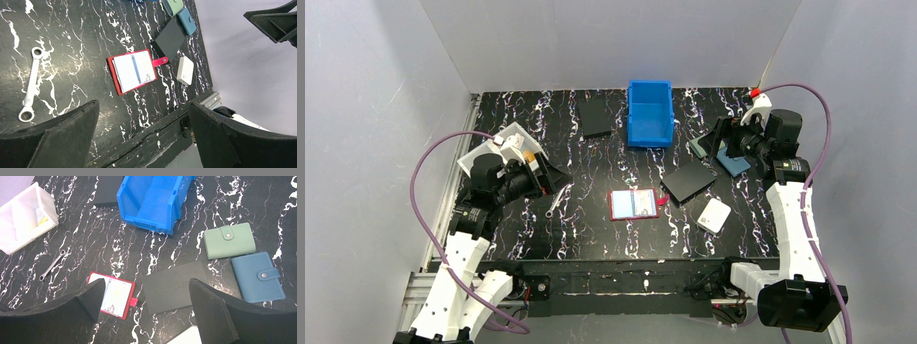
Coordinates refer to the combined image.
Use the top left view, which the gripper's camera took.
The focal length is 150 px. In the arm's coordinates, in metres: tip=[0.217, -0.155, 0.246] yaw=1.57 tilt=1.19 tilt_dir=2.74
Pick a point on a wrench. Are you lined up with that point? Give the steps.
Wrench: pixel (30, 84)
Going straight down, the gripper lands at: (66, 106)
Gap right in the picture ≈ -0.065 m
Gap up in the picture ≈ 0.039 m
Picture right, in the arm's axes = (cos(yaw), sin(yaw)) = (cos(1.57), sin(1.57)) = (0.001, 1.000)
Picture up, in the arm's axes = (-sin(yaw), cos(yaw)) = (-1.000, 0.001)
Move = gap right * picture right + gap up * picture up = -0.065 * (0.001, 1.000) + 0.039 * (-1.000, 0.001) = (-0.039, -0.065) m
Target = tip + move = (0.217, -0.155) + (-0.039, -0.065) = (0.178, -0.220) m
Length of the move = sqrt((-0.039)^2 + (-0.065)^2) = 0.076 m
Lined up (within 0.02 m)? 0.076 >= 0.02, so no
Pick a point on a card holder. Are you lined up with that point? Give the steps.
Card holder: pixel (134, 71)
Going straight down, the gripper lands at: (66, 106)
Gap right in the picture ≈ 0.173 m
Gap up in the picture ≈ 0.102 m
Picture right, in the arm's axes = (cos(yaw), sin(yaw)) = (cos(1.57), sin(1.57)) = (0.001, 1.000)
Picture up, in the arm's axes = (-sin(yaw), cos(yaw)) = (-1.000, 0.001)
Move = gap right * picture right + gap up * picture up = 0.173 * (0.001, 1.000) + 0.102 * (-1.000, 0.001) = (-0.102, 0.173) m
Target = tip + move = (0.217, -0.155) + (-0.102, 0.173) = (0.115, 0.018) m
Length of the move = sqrt((-0.102)^2 + 0.173^2) = 0.201 m
Lined up (within 0.02 m)? 0.201 >= 0.02, so no
